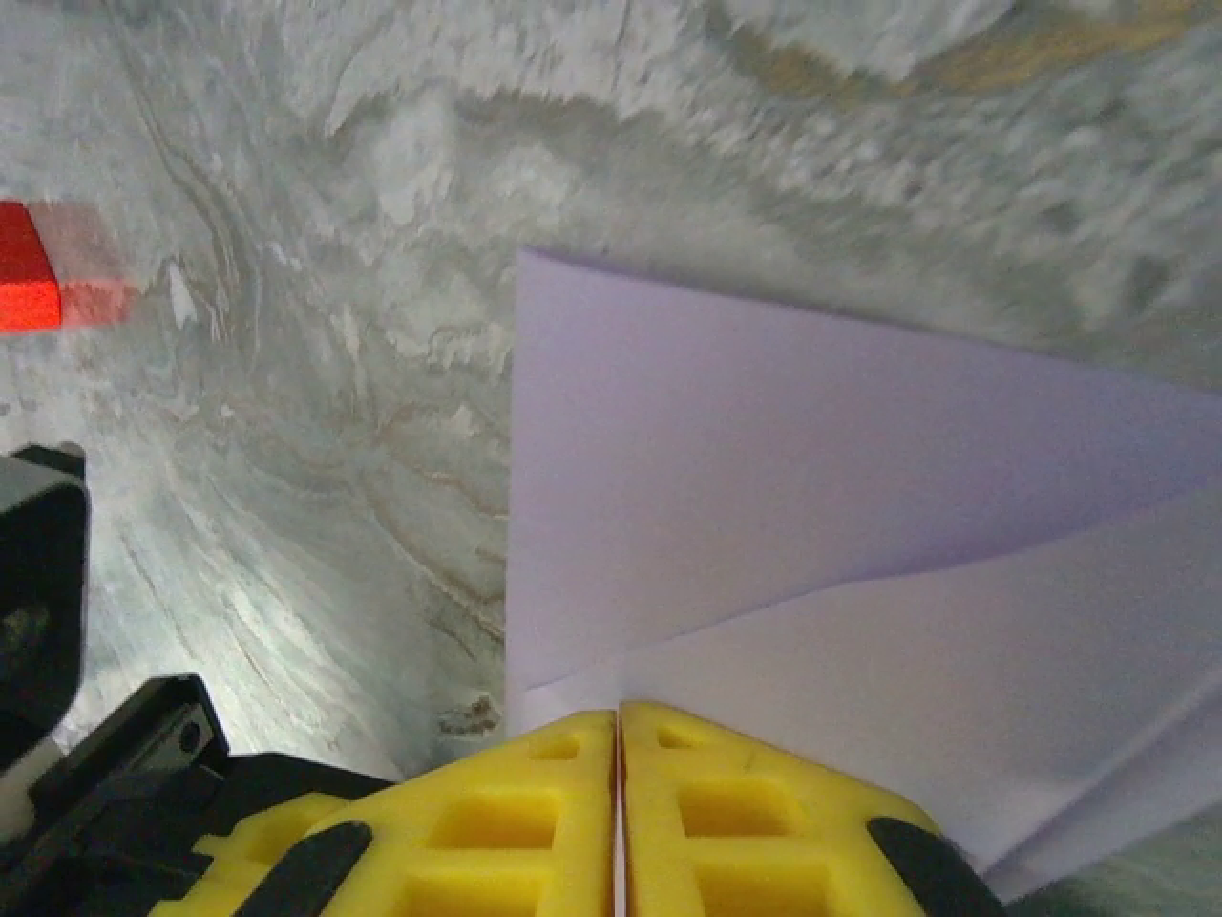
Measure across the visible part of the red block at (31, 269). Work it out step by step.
Actual size ≈ 5.5 cm
Edge pixels: (31, 218), (31, 331)
Size in the image = 331 - 218 = 113 px
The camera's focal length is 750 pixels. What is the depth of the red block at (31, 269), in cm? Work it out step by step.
Distance = focal length * actual size / size in the image = 750 * 5.5 / 113 = 36.5 cm
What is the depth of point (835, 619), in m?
0.07
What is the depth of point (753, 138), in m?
0.07
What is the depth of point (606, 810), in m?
0.07
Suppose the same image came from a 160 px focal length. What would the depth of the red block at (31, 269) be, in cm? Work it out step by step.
Distance = focal length * actual size / size in the image = 160 * 5.5 / 113 = 7.8 cm
